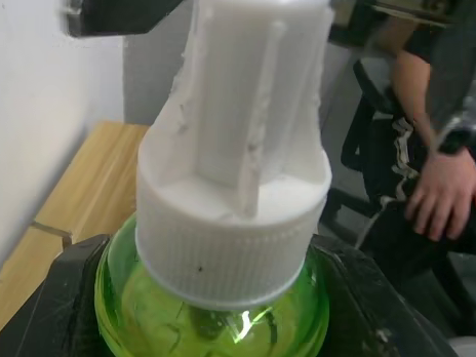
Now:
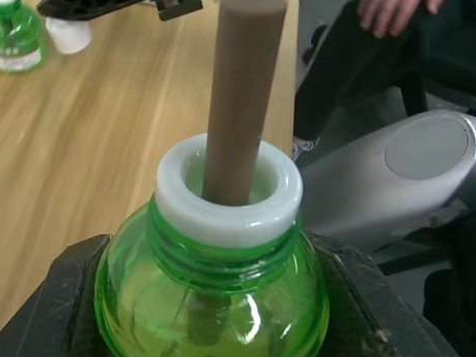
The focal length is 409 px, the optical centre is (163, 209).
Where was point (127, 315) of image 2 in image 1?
moved
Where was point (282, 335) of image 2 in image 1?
moved
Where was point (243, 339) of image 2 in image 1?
moved
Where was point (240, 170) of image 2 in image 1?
moved
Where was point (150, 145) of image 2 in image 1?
out of view
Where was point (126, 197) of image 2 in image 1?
out of view
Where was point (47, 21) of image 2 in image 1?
hidden
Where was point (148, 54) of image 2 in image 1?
hidden
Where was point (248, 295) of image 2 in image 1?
moved
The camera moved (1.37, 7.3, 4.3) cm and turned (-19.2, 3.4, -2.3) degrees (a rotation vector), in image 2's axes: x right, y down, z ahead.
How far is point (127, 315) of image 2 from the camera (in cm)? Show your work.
Match in image 1: it moved, so can't triangulate
Depth ≈ 6.9 cm
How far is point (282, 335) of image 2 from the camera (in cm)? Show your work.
Match in image 1: it moved, so can't triangulate
Depth ≈ 6.8 cm
